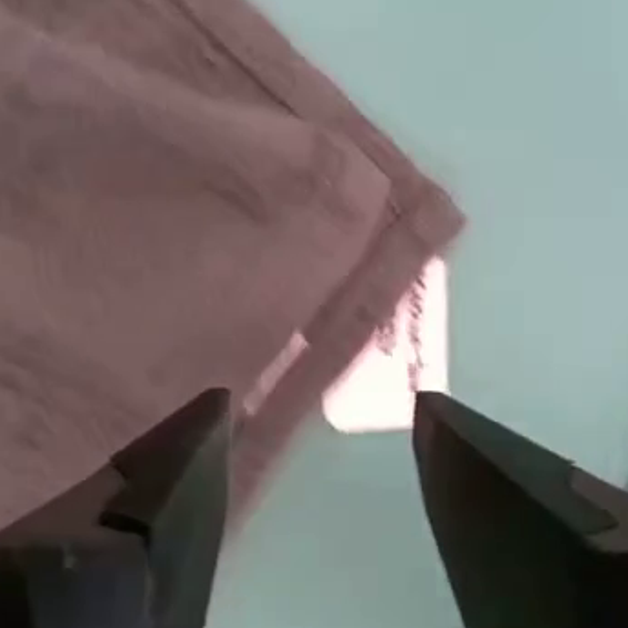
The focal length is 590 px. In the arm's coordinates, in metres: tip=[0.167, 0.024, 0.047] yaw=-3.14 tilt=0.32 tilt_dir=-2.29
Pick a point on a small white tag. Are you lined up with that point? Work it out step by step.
Small white tag: pixel (397, 367)
Where the gripper would land: (256, 353)
Offset right in the image ~ 0.046 m
Offset up in the image ~ -0.006 m
Image right, in the arm's axes = (cos(yaw), sin(yaw)) = (cos(-3.14), sin(-3.14)) = (-1.000, -0.002)
Image up, in the arm's axes = (-sin(yaw), cos(yaw)) = (0.002, -1.000)
Move = offset right * image right + offset up * image up = 0.046 * (-1.000, -0.002) + (-0.006) * (0.002, -1.000) = (-0.046, 0.006) m
Target = tip + move = (0.167, 0.024) + (-0.046, 0.006) = (0.121, 0.030) m
Distance to move = sqrt((-0.046)**2 + 0.006**2) = 0.046 m
Lined up (within 0.02 m)? 0.046 >= 0.02, so no
